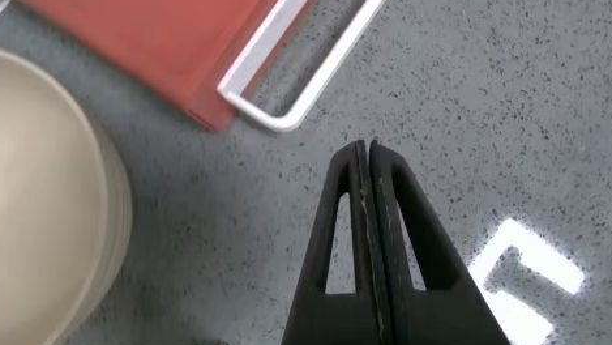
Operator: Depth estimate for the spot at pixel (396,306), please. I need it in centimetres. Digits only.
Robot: 7.3
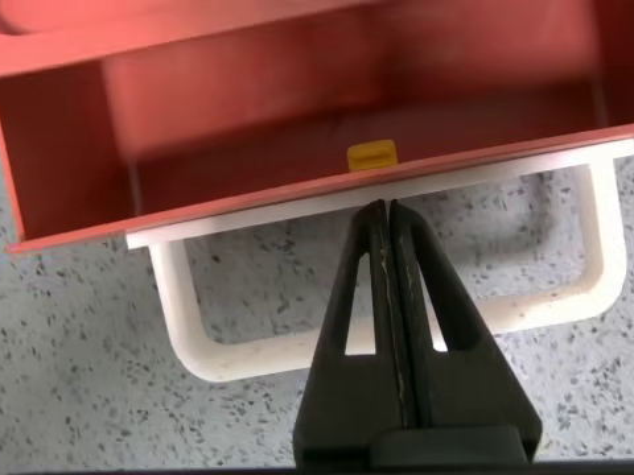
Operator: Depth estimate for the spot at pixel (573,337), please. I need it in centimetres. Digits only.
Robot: 17.1
